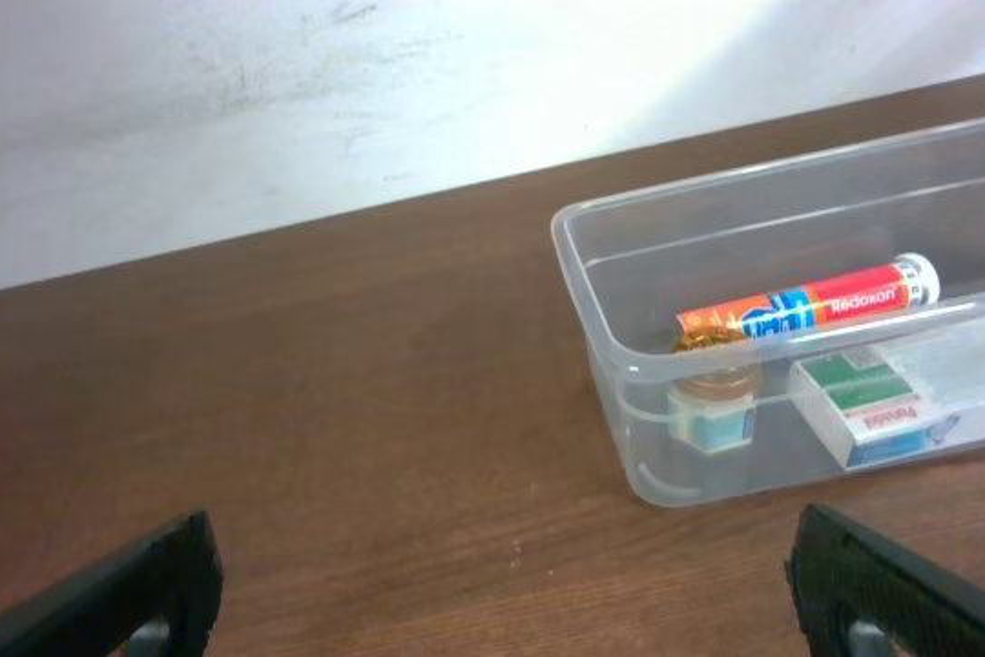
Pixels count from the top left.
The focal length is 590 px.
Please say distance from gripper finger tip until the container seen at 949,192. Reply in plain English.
About 0.352 metres.
